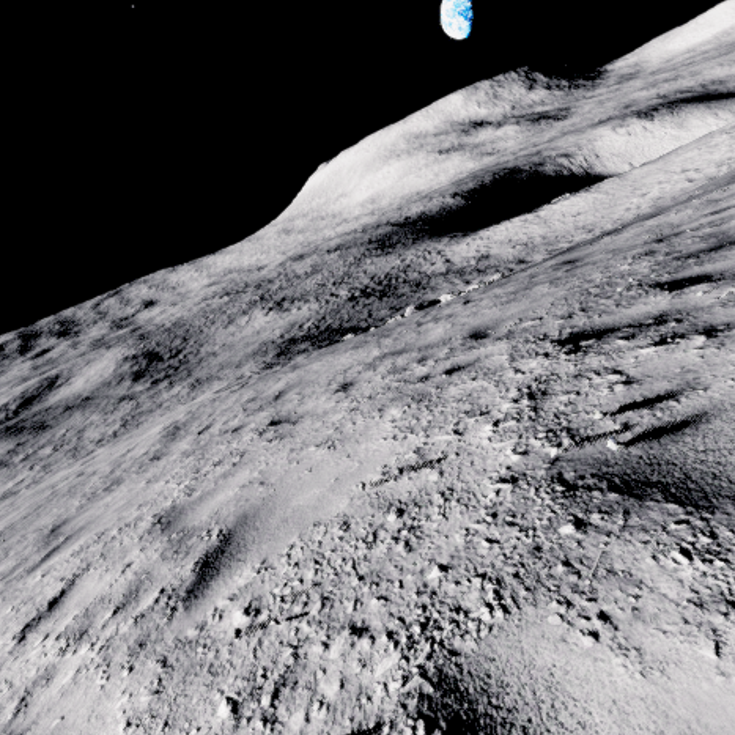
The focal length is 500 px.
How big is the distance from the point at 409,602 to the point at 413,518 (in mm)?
602

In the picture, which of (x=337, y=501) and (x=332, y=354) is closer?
(x=337, y=501)

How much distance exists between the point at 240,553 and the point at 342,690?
1.68 m

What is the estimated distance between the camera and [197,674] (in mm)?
2126

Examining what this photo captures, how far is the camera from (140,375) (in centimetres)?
5825

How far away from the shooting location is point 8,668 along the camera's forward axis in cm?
338

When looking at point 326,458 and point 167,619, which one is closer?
point 167,619

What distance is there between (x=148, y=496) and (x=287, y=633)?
495 cm

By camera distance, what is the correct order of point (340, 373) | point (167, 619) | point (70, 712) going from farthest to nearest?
point (340, 373)
point (167, 619)
point (70, 712)

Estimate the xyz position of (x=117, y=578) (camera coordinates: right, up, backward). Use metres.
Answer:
(-1.97, -1.65, -3.95)

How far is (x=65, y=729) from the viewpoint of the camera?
89.2 inches

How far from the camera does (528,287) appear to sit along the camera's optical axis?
815cm

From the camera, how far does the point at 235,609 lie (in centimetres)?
249

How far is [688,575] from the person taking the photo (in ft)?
4.64

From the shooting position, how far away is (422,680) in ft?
4.98

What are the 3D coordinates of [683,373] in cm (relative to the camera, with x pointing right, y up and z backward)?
(155, -3, -254)

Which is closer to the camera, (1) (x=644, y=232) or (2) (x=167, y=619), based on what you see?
(2) (x=167, y=619)

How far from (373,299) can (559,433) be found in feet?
157

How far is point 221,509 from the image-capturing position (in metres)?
4.27

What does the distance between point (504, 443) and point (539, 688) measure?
1.56m

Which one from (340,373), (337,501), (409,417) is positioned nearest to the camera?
(337,501)

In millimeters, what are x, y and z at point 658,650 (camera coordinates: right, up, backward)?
(689, -671, -1257)

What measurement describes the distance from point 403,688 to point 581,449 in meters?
1.30
